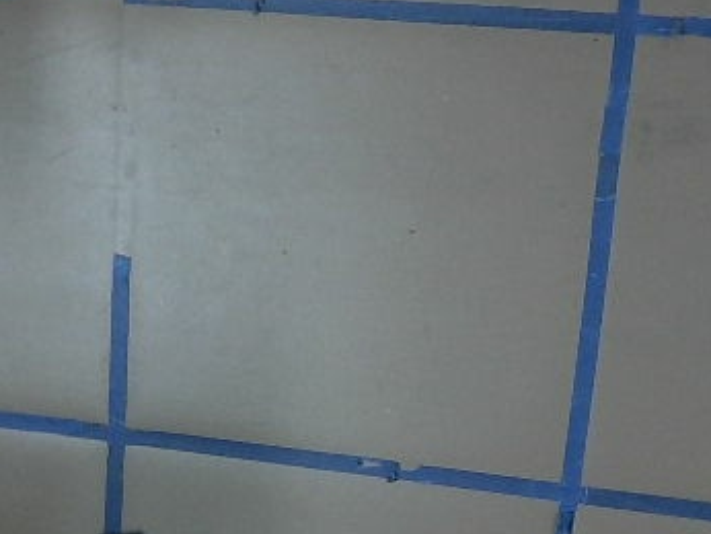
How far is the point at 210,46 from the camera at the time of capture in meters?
0.476

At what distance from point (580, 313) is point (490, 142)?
0.098m

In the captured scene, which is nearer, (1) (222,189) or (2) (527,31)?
(2) (527,31)

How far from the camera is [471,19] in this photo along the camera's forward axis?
0.454 metres

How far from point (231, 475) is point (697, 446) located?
0.807ft

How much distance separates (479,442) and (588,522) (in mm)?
70

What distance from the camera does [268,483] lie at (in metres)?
0.527

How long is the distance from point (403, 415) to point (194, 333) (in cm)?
12.0

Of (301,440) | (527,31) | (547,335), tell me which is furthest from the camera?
(301,440)

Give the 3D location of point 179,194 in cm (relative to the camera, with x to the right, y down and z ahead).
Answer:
(-9.2, -3.8, 49.6)

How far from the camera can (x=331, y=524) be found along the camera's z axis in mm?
526

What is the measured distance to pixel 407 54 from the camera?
1.518 feet

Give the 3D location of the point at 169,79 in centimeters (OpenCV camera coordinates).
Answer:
(-9.5, -9.7, 48.3)

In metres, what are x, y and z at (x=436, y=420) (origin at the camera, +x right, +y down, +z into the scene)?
(0.043, 0.080, 0.504)

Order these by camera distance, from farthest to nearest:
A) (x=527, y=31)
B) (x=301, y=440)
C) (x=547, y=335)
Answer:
(x=301, y=440) → (x=547, y=335) → (x=527, y=31)

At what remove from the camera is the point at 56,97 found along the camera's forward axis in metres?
0.494

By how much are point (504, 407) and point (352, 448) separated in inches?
3.32

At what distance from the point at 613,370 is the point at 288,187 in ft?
0.621

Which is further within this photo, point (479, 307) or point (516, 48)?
point (479, 307)

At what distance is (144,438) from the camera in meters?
0.532

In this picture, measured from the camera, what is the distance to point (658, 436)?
488mm

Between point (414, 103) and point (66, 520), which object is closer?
point (414, 103)

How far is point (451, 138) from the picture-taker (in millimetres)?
469
